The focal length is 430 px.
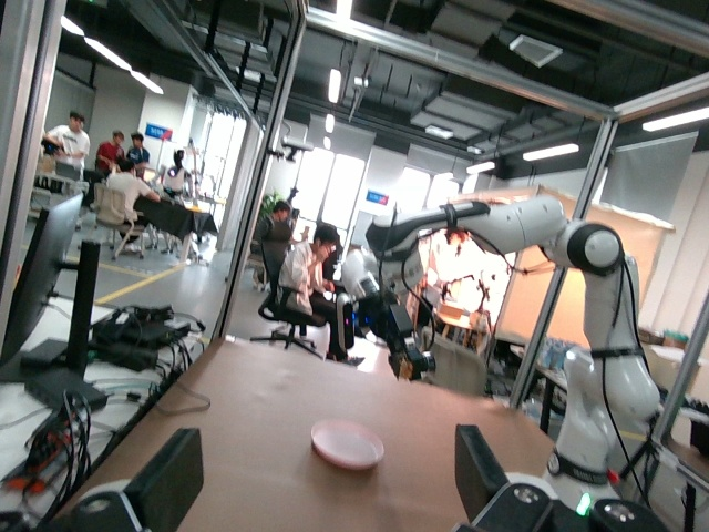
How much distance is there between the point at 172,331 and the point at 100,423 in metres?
0.511

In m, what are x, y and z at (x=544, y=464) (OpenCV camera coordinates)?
(0.557, 0.580, 1.272)

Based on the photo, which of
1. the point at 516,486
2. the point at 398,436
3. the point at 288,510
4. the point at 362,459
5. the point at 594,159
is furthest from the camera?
the point at 594,159

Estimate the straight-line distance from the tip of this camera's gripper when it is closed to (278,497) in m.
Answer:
0.771

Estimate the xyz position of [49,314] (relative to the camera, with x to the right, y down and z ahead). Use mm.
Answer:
(-1002, 141, 1381)

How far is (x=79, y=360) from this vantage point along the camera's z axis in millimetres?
1077

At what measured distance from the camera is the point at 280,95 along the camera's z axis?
143.7cm

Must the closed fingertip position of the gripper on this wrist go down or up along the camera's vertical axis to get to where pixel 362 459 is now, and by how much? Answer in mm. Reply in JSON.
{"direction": "down", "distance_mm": 381}

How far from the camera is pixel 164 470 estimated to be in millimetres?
122

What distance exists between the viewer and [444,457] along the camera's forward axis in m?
1.151

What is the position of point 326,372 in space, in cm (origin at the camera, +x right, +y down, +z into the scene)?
(-11.3, 36.5, 153.6)

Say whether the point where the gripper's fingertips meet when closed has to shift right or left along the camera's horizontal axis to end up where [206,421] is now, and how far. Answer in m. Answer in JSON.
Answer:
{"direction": "left", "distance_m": 0.349}

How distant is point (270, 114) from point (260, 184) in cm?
24.1

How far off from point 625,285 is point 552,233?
0.666 ft

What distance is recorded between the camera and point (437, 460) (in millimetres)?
1126

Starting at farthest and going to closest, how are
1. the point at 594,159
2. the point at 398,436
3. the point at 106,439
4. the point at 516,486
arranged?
the point at 594,159 → the point at 398,436 → the point at 106,439 → the point at 516,486

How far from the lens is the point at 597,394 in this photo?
0.966 m

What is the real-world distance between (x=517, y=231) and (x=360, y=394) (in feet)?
2.667

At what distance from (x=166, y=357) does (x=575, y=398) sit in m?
1.118

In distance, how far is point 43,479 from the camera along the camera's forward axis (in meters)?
0.709

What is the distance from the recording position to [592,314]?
0.958 m

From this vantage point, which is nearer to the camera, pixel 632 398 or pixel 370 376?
pixel 632 398

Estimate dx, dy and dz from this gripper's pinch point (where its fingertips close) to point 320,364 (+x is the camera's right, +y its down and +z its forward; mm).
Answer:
(-130, 288, 1451)

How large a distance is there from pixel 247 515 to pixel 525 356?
1344 millimetres

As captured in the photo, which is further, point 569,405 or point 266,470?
point 569,405

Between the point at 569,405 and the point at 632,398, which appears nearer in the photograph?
the point at 632,398

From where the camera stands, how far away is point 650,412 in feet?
2.948
